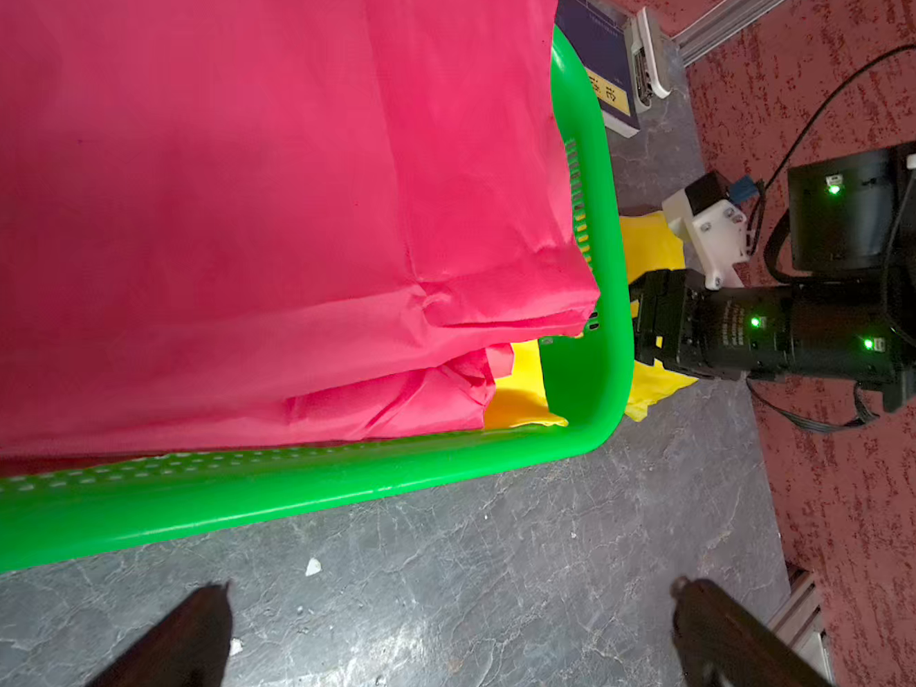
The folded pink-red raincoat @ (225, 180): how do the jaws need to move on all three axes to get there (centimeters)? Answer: Left 7.7 cm; up 6.2 cm; forward 10.1 cm
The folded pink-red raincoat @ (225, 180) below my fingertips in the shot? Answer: No
